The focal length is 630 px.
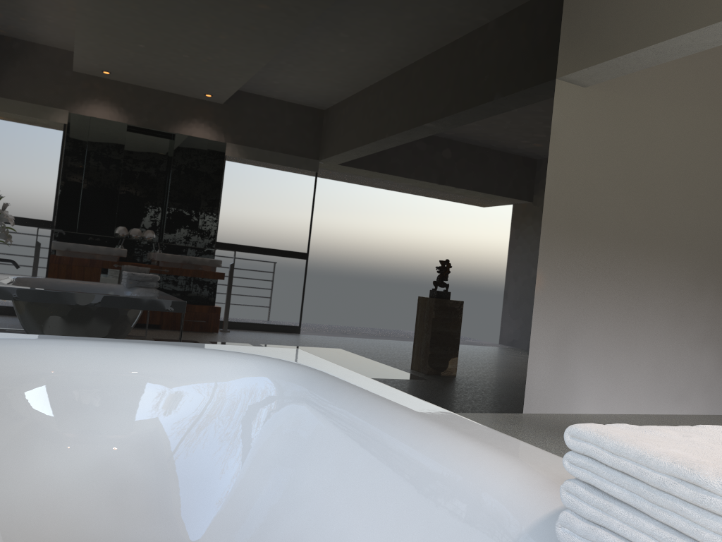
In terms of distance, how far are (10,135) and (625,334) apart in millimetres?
4162

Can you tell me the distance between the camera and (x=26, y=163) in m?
2.95

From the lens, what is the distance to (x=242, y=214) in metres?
3.40

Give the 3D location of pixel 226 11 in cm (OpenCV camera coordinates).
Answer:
(-72, -135, 334)

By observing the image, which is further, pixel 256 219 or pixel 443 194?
pixel 443 194

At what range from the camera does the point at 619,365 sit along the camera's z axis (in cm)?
465

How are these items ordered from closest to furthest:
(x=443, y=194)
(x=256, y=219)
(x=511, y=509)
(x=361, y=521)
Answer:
(x=511, y=509) → (x=361, y=521) → (x=256, y=219) → (x=443, y=194)

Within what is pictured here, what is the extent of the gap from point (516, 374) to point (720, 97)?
2.93 m

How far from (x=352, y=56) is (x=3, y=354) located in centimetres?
260

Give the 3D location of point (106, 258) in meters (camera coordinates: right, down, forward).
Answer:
(-1.27, -0.03, 3.11)

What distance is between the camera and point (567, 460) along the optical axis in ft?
2.42

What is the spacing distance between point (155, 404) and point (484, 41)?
321 cm

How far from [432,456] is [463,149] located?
311cm

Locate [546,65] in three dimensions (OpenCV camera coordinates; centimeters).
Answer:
(127, -137, 428)

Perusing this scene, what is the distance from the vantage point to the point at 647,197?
15.5 ft

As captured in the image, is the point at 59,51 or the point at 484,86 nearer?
the point at 59,51

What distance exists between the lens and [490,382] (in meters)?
4.14

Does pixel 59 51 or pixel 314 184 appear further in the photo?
pixel 314 184

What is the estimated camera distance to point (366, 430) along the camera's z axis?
1364 mm

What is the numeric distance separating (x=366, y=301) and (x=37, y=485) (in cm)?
229

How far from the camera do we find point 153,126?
319 centimetres

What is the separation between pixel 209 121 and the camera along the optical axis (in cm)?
331

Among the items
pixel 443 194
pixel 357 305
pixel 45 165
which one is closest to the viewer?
pixel 45 165
